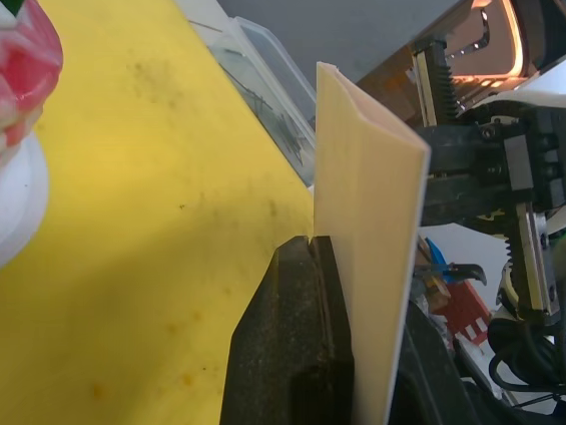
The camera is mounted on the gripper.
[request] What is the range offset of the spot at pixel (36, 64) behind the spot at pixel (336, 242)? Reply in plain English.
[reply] Around 47 mm deeper.
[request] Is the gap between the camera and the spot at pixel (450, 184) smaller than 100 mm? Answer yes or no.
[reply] No.
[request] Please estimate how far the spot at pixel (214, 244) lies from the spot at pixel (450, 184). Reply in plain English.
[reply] The distance is about 156 mm.
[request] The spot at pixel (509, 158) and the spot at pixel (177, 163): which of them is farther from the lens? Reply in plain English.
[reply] It's the spot at pixel (177, 163).
